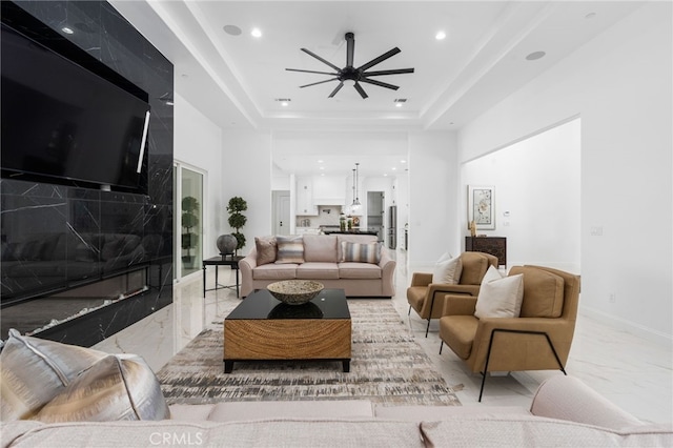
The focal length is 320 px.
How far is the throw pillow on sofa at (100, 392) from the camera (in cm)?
69.9
